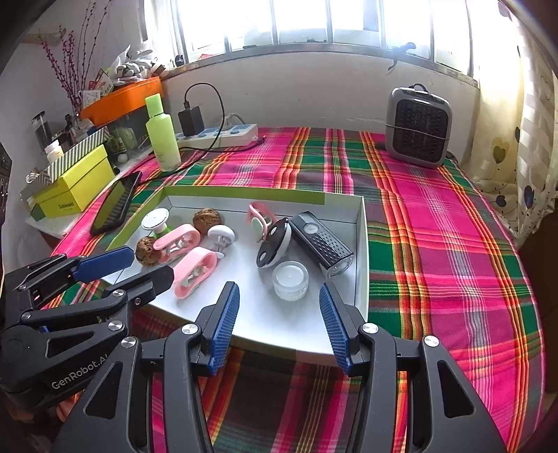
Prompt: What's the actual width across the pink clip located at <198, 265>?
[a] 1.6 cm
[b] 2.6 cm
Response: [b]

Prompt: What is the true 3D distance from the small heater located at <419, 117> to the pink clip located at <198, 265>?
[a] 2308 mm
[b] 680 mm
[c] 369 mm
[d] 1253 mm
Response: [c]

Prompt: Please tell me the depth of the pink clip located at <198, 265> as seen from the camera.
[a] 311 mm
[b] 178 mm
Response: [b]

